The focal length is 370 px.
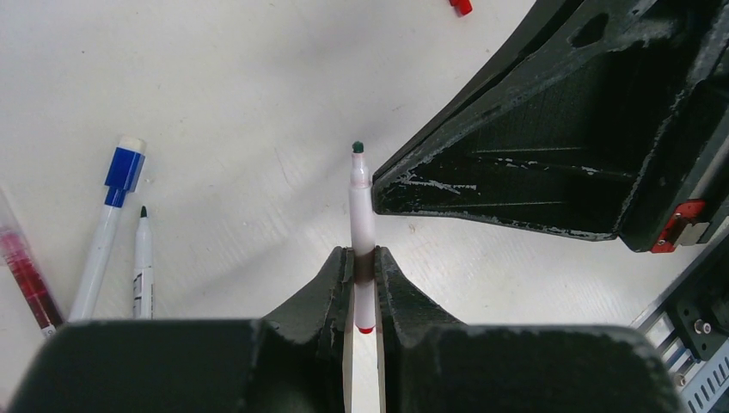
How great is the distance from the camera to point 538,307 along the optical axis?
304mm

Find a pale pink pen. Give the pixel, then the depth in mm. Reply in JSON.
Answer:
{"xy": [360, 206], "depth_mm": 135}

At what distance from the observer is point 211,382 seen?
31 millimetres

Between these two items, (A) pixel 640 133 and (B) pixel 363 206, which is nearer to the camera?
(A) pixel 640 133

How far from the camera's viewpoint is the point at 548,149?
118 mm

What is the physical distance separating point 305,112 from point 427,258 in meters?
0.135

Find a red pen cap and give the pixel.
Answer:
[460,7]

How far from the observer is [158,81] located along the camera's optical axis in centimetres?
22.7

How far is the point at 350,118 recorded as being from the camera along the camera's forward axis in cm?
26.3

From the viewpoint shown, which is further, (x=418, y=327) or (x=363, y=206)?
(x=363, y=206)

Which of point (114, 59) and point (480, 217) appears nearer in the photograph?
point (480, 217)

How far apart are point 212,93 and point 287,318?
0.668 ft

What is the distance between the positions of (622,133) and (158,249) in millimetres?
236

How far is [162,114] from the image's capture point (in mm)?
227

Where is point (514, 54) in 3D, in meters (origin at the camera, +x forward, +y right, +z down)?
(0.114, 0.045, -0.048)

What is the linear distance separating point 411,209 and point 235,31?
0.192 m

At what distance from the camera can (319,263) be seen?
0.823 feet

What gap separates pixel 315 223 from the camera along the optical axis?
252 mm

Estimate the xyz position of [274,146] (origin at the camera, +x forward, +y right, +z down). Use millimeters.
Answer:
(246, -63, -42)
